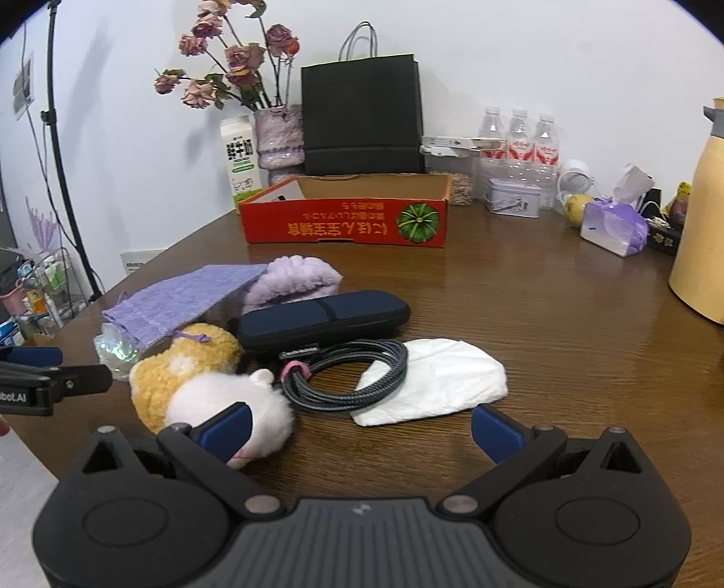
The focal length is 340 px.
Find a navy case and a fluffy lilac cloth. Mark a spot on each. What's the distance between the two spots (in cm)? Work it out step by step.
Navy case: pixel (325, 321), depth ~ 24.9 cm
Fluffy lilac cloth: pixel (292, 278), depth ~ 29.7 cm
Difference across the image ~ 5.3 cm
Depth difference = 29.7 - 24.9 = 4.8 cm
Straight-line distance = sqrt(difference across the image**2 + depth difference**2) = sqrt(5.3**2 + 4.8**2) = 7.2 cm
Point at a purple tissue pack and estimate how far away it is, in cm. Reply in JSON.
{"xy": [614, 227], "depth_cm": 42.3}
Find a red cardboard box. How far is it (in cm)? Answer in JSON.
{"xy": [385, 209], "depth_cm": 43.8}
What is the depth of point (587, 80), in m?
0.47
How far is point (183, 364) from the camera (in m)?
0.19
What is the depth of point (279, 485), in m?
0.18
